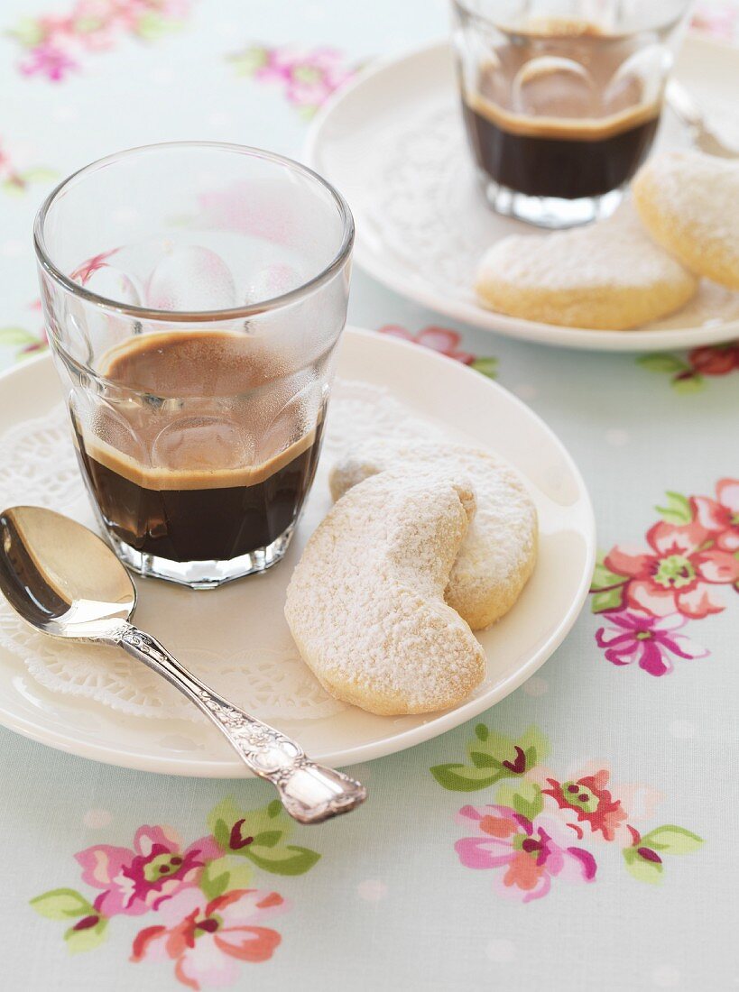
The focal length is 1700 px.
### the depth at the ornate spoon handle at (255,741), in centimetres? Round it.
34 centimetres or so.

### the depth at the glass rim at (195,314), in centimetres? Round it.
34 centimetres or so.

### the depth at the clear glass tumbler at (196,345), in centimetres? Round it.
37 centimetres or so.

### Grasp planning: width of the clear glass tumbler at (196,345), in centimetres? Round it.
roughly 6 centimetres

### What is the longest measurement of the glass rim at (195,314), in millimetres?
I'd say 66 millimetres.

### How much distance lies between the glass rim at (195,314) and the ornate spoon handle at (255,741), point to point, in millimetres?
86 millimetres or so.

